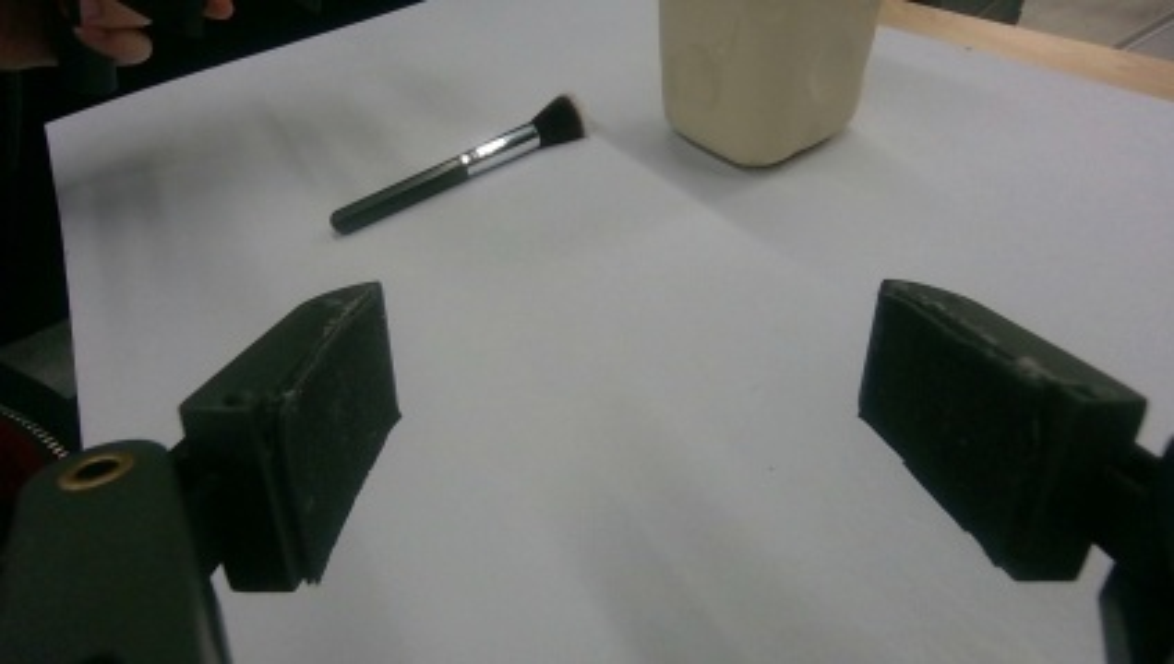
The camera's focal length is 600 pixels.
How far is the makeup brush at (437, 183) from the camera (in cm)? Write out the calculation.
Real span ~ 14.2 cm
Endpoints: (341, 231), (576, 114)
Apparent span = sqrt((576 - 341)**2 + (231 - 114)**2) = 263 px
Distance = focal length * real span / apparent span = 600 * 14.2 / 263 = 32.4 cm
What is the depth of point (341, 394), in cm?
8.2
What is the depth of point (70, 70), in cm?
32.2
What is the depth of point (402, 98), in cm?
41.0
